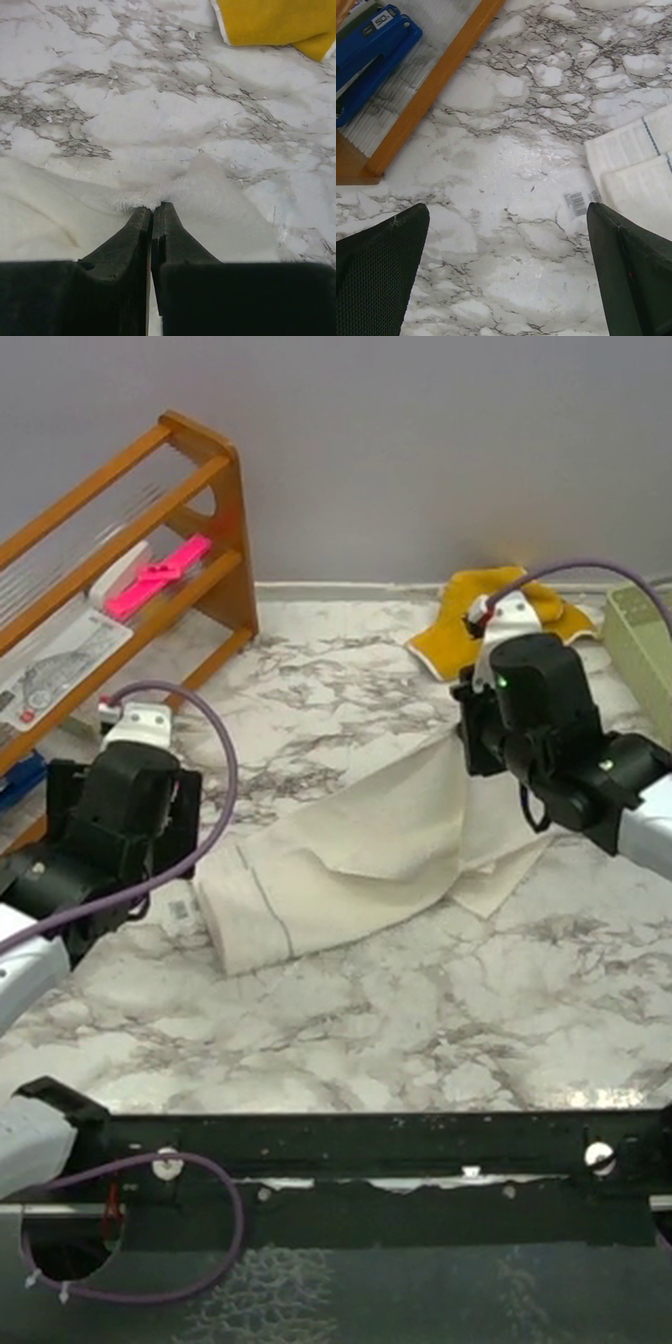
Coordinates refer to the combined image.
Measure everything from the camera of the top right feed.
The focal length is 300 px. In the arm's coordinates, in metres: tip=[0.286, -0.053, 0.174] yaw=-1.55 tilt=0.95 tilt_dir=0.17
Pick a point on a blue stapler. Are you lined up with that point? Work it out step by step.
Blue stapler: pixel (365, 59)
Where the gripper would land if it went straight down: (546, 200)
Gap right in the picture ≈ -0.180 m
Gap up in the picture ≈ 0.144 m
Picture right, in the arm's axes = (cos(yaw), sin(yaw)) = (cos(-1.55), sin(-1.55)) = (0.021, -1.000)
Picture up, in the arm's axes = (-sin(yaw), cos(yaw)) = (1.000, 0.021)
Move = gap right · picture right + gap up · picture up = -0.180 · (0.021, -1.000) + 0.144 · (1.000, 0.021) = (0.140, 0.183) m
Target = tip + move = (0.286, -0.053) + (0.140, 0.183) = (0.426, 0.130) m
Length of the move = √(0.140² + 0.183²) = 0.230 m
Lined up (within 0.02 m)? 0.230 ≥ 0.02, so no
